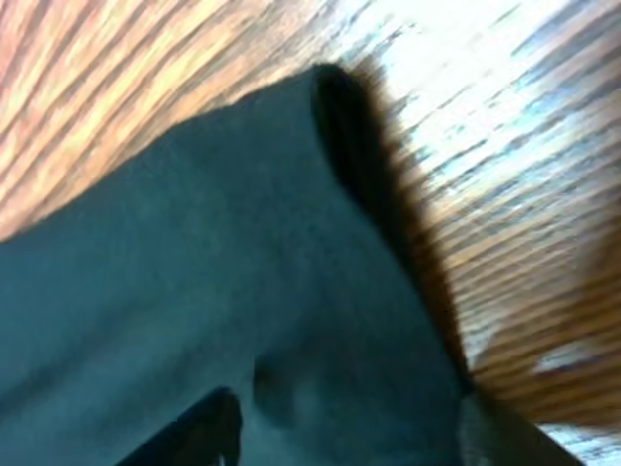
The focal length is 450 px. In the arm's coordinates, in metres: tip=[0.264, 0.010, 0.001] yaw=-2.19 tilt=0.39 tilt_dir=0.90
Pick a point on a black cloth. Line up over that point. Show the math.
Black cloth: at (208, 285)
Where the gripper would land: (366, 383)
Offset right in the image ≈ -0.043 m
Offset up in the image ≈ 0.016 m
Image right, in the arm's axes = (cos(yaw), sin(yaw)) = (cos(-2.19), sin(-2.19)) = (-0.580, -0.814)
Image up, in the arm's axes = (-sin(yaw), cos(yaw)) = (0.814, -0.580)
Move = offset right × image right + offset up × image up = -0.043 × (-0.580, -0.814) + 0.016 × (0.814, -0.580) = (0.038, 0.026) m
Goal = tip + move = (0.264, 0.010) + (0.038, 0.026) = (0.302, 0.036) m
Length of the move = √(0.038² + 0.026²) = 0.046 m
Already lined up (within 0.02 m)? 0.046 ≥ 0.02, so no
